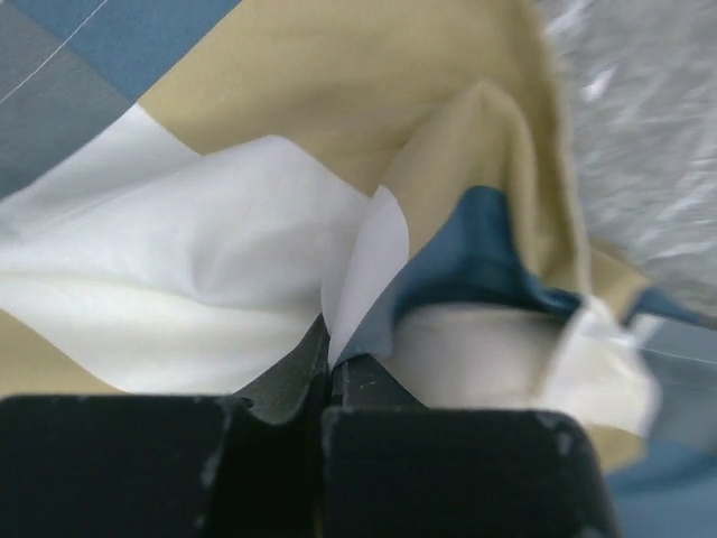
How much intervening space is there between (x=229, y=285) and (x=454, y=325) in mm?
101

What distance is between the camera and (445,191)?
183mm

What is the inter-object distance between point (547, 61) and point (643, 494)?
268 millimetres

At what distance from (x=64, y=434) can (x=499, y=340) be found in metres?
0.180

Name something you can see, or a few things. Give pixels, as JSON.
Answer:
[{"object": "case", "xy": [337, 275]}]

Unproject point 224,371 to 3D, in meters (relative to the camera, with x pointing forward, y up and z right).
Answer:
(0.201, -0.046, -0.061)

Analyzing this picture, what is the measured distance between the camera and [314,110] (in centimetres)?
20.3

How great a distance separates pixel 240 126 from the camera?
20.0 cm

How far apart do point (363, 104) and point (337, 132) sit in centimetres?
2.0

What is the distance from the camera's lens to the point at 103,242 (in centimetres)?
18.3

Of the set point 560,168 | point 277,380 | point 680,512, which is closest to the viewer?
point 277,380

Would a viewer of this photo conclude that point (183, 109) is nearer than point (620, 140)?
Yes

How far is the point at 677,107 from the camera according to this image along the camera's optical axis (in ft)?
0.827

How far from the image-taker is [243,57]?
0.191 metres

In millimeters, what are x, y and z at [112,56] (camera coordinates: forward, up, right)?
(182, 90, -103)

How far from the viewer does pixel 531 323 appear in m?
0.200

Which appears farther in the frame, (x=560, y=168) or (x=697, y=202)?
(x=697, y=202)

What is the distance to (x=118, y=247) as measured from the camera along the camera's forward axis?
0.603 ft
